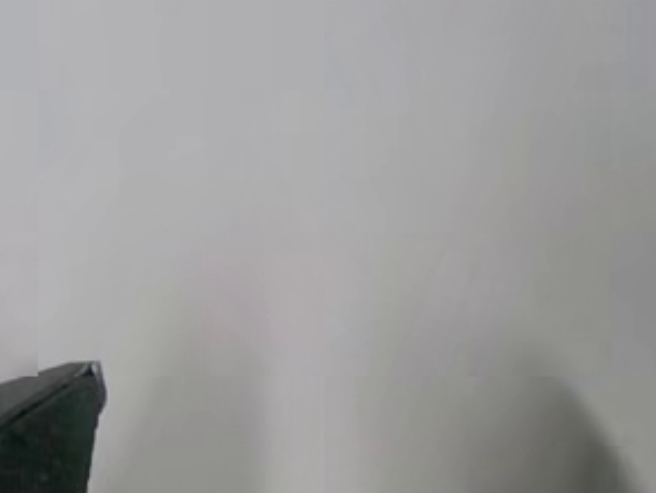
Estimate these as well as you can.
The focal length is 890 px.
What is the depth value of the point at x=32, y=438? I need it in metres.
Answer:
Looks like 0.077 m.
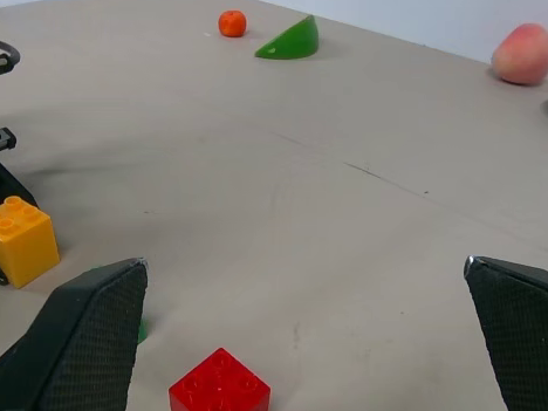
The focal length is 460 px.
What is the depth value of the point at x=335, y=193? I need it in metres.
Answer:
Looks like 0.370 m.
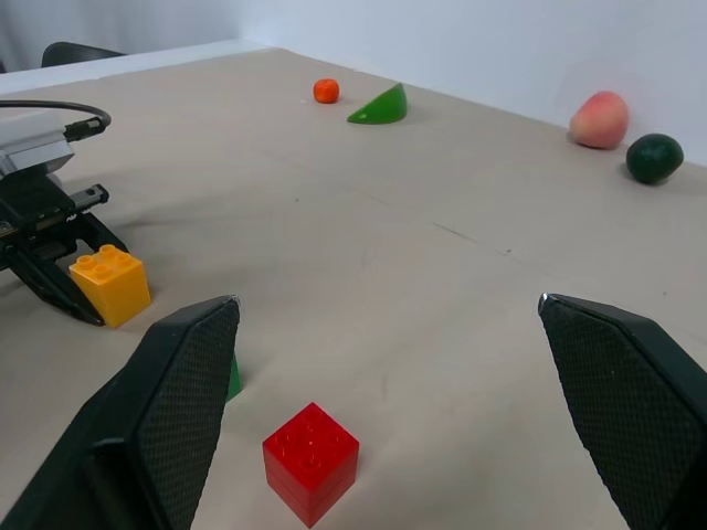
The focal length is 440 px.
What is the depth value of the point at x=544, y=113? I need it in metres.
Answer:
Looks like 0.671 m.
